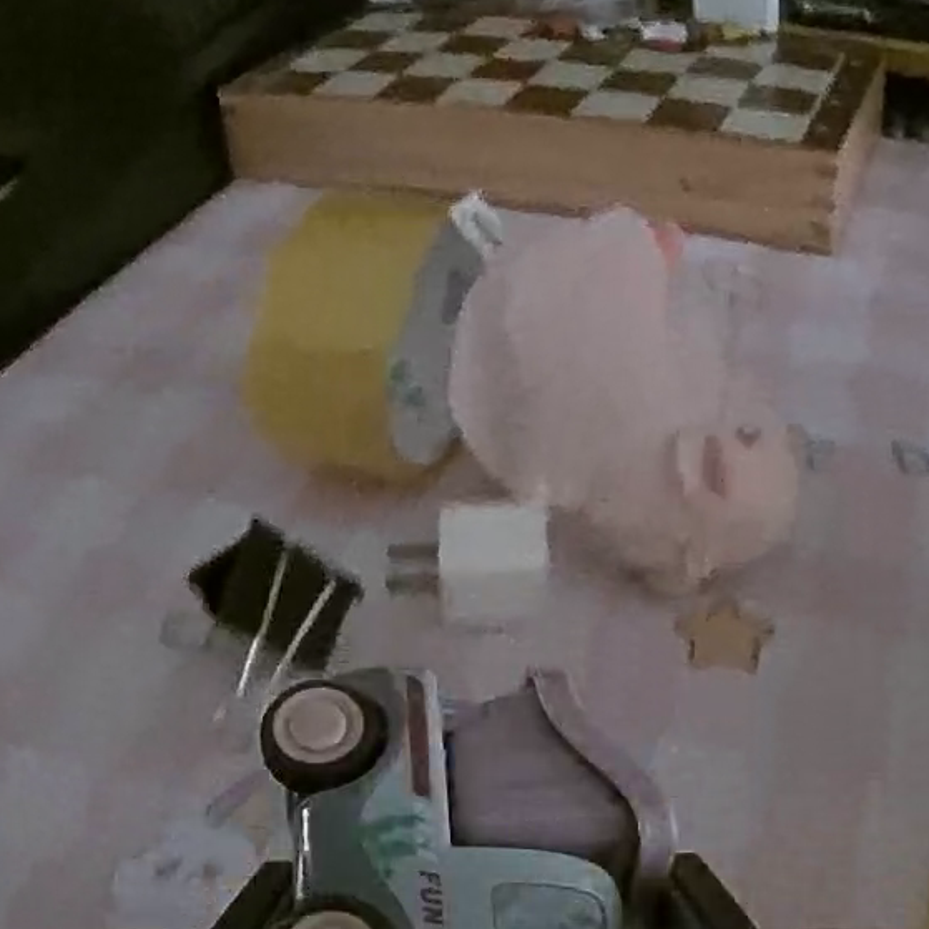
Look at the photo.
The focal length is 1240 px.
If you number the objects in this photo along a horizontal line so that the white charger plug gets a larger number than the black binder clip, do you start counting from the right or left?
A: left B: right
A: left

Suppose the picture is reflected across a vertical line. Would the pink plush pig then sit to the right or left of the black binder clip?
A: right B: left
B: left

If the wrist camera were rolled a half turn about its viewing axis before the shot, which side of the yellow tape roll would the pink plush pig appear on, left or right?
A: right B: left
B: left

If the camera photo were rotated 360 degrees, which side of the yellow tape roll would the white charger plug appear on: right or left?
A: right B: left
A: right

